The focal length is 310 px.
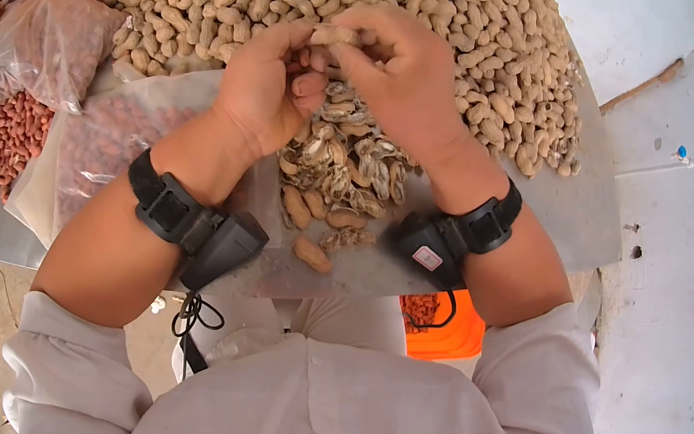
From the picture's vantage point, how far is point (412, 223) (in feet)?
0.784

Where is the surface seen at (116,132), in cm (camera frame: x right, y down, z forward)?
(-20.7, -7.7, 20.9)

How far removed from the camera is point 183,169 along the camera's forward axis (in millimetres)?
172

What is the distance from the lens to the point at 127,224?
0.521ft

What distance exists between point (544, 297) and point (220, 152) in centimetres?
27.5

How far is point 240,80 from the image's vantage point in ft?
0.561

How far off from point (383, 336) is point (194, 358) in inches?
12.65

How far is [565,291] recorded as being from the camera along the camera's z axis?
0.218 m

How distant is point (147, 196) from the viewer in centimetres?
16.3

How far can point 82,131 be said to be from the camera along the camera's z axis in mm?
200

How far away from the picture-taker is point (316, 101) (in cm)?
23.2

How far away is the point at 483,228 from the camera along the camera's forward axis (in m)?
0.211

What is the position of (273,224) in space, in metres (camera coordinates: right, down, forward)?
(-0.058, 0.006, 0.233)

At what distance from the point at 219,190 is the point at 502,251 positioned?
0.217 metres

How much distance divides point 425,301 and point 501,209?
91.5 centimetres

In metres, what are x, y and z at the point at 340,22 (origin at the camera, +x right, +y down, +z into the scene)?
(-0.001, -0.132, 0.177)

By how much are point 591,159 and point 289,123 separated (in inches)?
18.66

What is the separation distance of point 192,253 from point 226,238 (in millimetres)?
30
